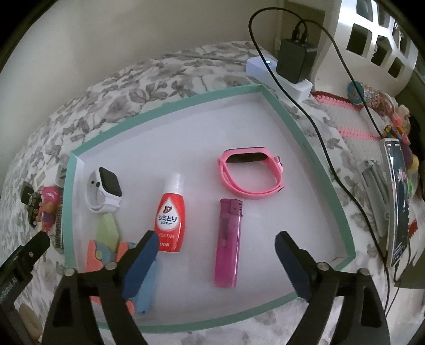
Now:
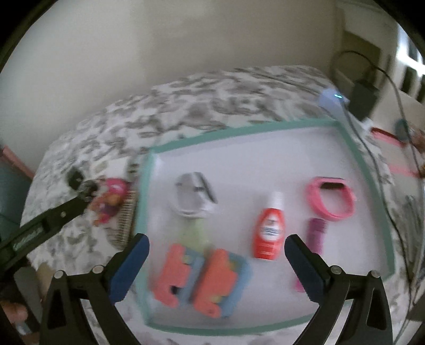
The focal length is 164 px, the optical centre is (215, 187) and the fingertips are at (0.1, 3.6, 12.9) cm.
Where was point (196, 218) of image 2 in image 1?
[105, 213]
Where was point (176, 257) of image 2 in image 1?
[91, 254]
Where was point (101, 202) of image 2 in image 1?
[42, 212]
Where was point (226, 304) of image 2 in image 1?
[137, 300]
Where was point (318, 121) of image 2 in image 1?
[237, 89]
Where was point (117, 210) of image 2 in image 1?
[55, 217]
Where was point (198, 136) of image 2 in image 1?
[109, 130]
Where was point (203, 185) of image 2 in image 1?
[101, 179]
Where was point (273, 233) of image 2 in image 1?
[170, 222]
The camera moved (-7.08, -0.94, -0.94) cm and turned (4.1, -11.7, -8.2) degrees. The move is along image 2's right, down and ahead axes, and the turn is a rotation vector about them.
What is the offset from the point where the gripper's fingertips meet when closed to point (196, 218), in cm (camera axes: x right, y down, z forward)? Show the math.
In image 1: (105, 213)
Lens distortion: too large to triangulate
Estimated depth ≈ 17.4 cm
Right of the camera = (x - centre x) × depth / focal length = (196 - 215) × 17.4 / 164 = -2.0 cm
Down from the camera = (y - centre y) × depth / focal length = (218 - 187) × 17.4 / 164 = 3.3 cm
From the fingertips = (right, down, depth) - fingertips = (-2.0, 3.3, 17.4) - (0.1, 3.6, 12.9) = (-2.1, -0.3, 4.5) cm
Between the fingers? no
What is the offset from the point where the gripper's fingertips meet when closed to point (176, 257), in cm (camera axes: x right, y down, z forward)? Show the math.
In image 1: (91, 254)
Lens distortion: too large to triangulate
Estimated depth ≈ 15.2 cm
Right of the camera ≈ -3.9 cm
Down from the camera ≈ 7.1 cm
From the fingertips = (right, down, depth) - fingertips = (-3.9, 7.1, 15.2) - (0.1, 3.6, 12.9) = (-4.0, 3.5, 2.3) cm
Between the fingers? no
